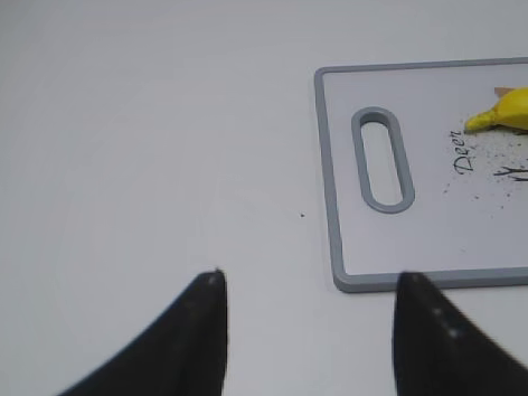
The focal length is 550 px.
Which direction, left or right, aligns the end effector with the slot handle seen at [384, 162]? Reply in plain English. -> To center on the slot handle seen at [384, 162], the arm must translate right.
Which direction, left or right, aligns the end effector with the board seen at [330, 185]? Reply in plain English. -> To center on the board seen at [330, 185], the arm must translate right.
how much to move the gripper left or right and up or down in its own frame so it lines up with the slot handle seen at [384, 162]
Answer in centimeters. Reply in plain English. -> To center the slot handle seen at [384, 162] on the tool axis, the gripper moves 6.4 centimeters to the right and 8.2 centimeters down.
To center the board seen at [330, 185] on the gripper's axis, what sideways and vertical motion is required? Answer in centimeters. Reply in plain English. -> The sideways and vertical offset from the gripper's axis to the board seen at [330, 185] is 2.0 centimeters to the right and 9.4 centimeters down.
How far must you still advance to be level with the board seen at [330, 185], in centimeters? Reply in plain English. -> Measured along the approach axis, the fingertips are short of the board seen at [330, 185] by 30.4 centimeters.
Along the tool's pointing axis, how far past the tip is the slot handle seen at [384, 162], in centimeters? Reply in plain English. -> The approach-axis offset between the TCP and the slot handle seen at [384, 162] is 32.3 centimeters.
